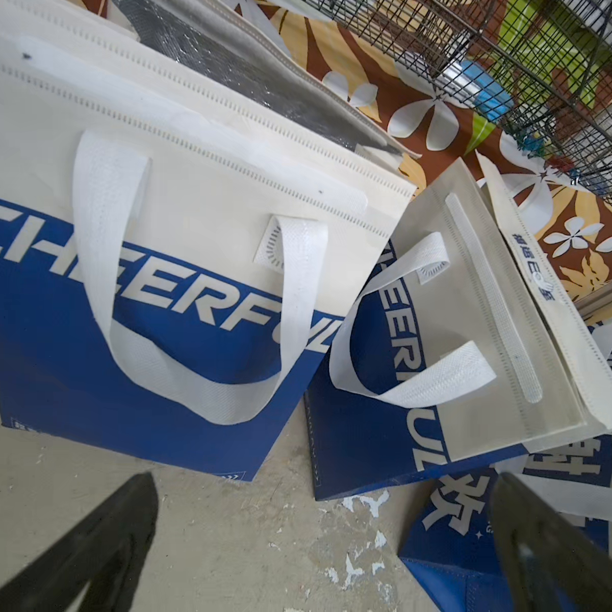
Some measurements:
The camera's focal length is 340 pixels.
<question>Find: distance between gripper tips and the bag at column 220, row 211. (Unit: inches) Digits only.</question>
<answer>4.8</answer>
